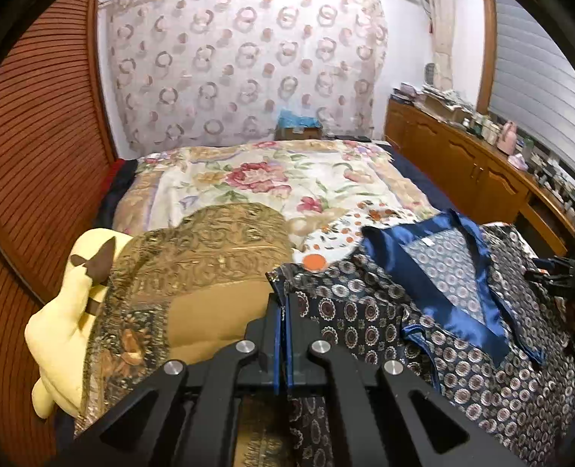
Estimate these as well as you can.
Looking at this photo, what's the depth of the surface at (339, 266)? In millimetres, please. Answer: Depth: 249 millimetres.
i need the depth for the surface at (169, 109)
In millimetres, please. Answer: 1483 millimetres from the camera.
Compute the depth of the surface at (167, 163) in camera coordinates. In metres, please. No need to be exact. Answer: 0.97 metres from the camera.
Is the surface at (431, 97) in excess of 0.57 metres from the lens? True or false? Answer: True
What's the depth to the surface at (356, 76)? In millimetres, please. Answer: I'd say 1577 millimetres.
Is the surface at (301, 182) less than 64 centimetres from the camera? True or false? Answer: False
